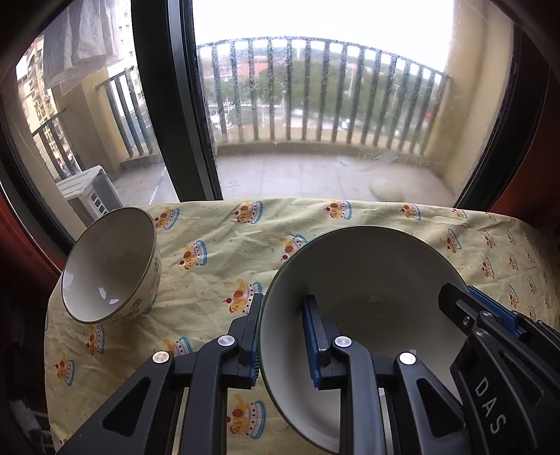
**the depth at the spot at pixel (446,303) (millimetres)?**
100 mm

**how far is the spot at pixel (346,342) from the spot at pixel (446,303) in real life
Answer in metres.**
0.078 m

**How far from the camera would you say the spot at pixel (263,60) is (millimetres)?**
269 mm

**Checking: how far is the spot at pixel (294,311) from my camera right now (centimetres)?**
11.0 cm

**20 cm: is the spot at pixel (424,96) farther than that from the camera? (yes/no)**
yes

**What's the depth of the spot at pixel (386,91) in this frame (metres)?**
0.305 m

